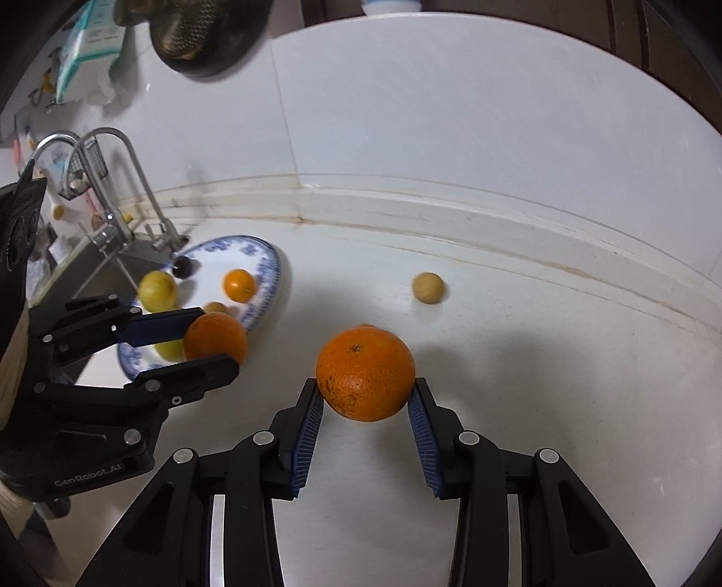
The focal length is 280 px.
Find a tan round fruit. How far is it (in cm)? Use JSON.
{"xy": [429, 288], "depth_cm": 22.1}
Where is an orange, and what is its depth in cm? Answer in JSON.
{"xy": [364, 367], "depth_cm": 10.0}
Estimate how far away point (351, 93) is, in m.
0.214
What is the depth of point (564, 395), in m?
0.165
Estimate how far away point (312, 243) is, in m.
0.312
